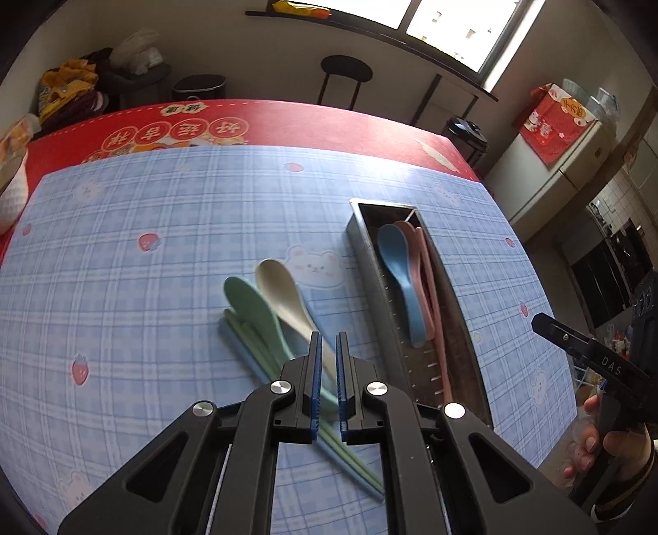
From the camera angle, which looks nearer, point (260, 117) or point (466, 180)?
point (260, 117)

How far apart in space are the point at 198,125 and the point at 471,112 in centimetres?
165.5

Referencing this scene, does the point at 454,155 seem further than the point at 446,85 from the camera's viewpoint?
No

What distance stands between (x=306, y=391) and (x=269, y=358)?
0.429ft

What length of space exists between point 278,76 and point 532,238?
7.482 ft

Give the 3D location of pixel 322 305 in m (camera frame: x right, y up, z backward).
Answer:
(-0.005, -0.031, -0.247)

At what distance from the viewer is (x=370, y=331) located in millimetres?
246

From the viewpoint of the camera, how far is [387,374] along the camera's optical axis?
22.4cm

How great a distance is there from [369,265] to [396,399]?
185mm

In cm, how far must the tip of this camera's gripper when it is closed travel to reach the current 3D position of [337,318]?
11.5

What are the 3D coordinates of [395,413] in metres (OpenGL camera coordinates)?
(0.021, -0.042, -0.066)

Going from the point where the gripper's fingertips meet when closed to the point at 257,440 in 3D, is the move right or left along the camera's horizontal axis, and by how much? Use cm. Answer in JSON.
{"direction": "left", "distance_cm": 1.8}

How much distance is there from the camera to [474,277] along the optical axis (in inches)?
13.20

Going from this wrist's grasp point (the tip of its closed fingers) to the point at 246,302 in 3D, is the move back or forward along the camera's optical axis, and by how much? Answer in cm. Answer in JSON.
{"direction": "forward", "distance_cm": 7.3}

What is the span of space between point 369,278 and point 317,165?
20.7 cm

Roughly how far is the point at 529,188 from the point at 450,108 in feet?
2.449

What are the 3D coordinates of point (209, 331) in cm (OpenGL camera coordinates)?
(-10.4, -5.1, -20.3)

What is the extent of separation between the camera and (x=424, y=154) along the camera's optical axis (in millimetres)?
498

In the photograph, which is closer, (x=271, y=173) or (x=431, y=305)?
(x=431, y=305)

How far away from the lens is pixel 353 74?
2.935ft

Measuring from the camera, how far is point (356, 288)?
0.267 meters

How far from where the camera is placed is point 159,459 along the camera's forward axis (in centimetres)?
4.2

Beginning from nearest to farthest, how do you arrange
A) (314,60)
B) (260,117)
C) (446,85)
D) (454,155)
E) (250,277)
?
(250,277), (260,117), (454,155), (314,60), (446,85)

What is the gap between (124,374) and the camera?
0.512 feet

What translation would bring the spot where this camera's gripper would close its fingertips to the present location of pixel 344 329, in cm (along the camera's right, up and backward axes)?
(1.7, -1.9, -10.9)

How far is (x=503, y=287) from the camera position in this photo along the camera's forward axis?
348 millimetres

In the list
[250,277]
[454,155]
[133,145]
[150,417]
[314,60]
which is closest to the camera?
[150,417]
